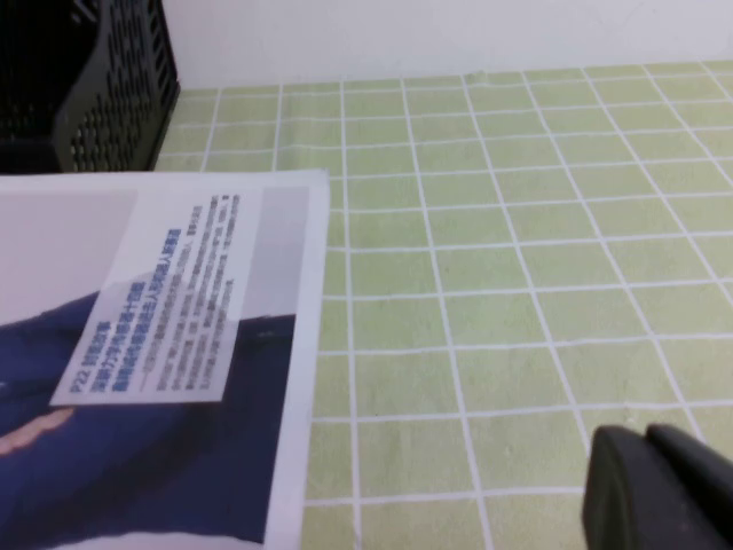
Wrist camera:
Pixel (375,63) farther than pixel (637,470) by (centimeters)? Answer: 40.2 centimeters
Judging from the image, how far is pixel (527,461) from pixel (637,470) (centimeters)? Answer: 17.9 centimeters
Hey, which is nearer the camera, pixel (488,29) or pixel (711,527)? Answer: Pixel (711,527)
